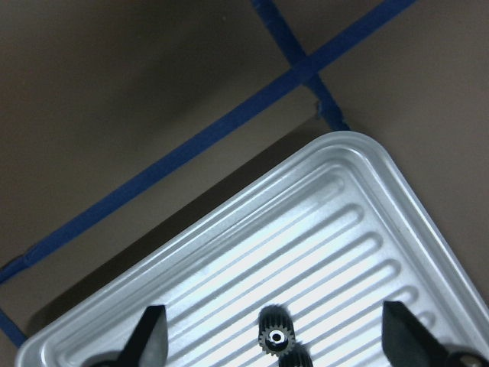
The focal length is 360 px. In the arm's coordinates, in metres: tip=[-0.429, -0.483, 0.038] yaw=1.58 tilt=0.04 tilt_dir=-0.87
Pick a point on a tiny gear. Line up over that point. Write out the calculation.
Tiny gear: pixel (276, 334)
Where the gripper would land: (268, 266)
Gap right in the image ≈ 0.004 m
Gap up in the image ≈ -0.041 m
Image right, in the arm's axes = (cos(yaw), sin(yaw)) = (cos(1.58), sin(1.58)) = (-0.009, 1.000)
Image up, in the arm's axes = (-sin(yaw), cos(yaw)) = (-1.000, -0.009)
Move = gap right × image right + gap up × image up = 0.004 × (-0.009, 1.000) + (-0.041) × (-1.000, -0.009) = (0.041, 0.004) m
Goal = tip + move = (-0.429, -0.483) + (0.041, 0.004) = (-0.388, -0.479) m
Length of the move = √(0.041² + 0.004²) = 0.041 m
Already lined up (within 0.02 m)? 0.041 ≥ 0.02, so no
